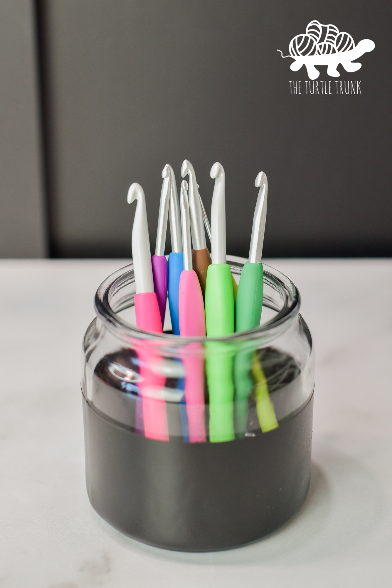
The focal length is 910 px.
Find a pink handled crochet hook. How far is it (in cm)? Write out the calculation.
Position in the image: (192, 330)
Edge pixels: (183, 180), (198, 441)
Apparent span = √((198 − 183)² + (441 − 180)²) = 261 px
Actual span ≈ 11.7 cm
Depth = focal length × actual span ÷ apparent span = 910 × 11.7 ÷ 261 = 40.8 cm
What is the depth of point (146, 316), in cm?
40.8
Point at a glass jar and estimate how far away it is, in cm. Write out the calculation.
Position in the image: (196, 420)
Edge pixels: (192, 549), (227, 258)
Apparent span = √((227 − 192)² + (549 − 258)²) = 293 px
Actual span ≈ 12.9 cm
Depth = focal length × actual span ÷ apparent span = 910 × 12.9 ÷ 293 = 40.1 cm
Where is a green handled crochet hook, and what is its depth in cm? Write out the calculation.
Position in the image: (219, 320)
Edge pixels: (217, 163), (222, 440)
Apparent span = √((222 − 217)² + (440 − 163)²) = 277 px
Actual span ≈ 12.4 cm
Depth = focal length × actual span ÷ apparent span = 910 × 12.4 ÷ 277 = 40.7 cm
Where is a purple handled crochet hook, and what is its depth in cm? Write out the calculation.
Position in the image: (160, 245)
Edge pixels: (162, 327), (166, 165)
Apparent span = √((166 − 162)² + (327 − 165)²) = 162 px
Actual span ≈ 7.6 cm
Depth = focal length × actual span ÷ apparent span = 910 × 7.6 ÷ 162 = 42.7 cm
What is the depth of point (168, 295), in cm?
42.7
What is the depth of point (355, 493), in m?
0.457
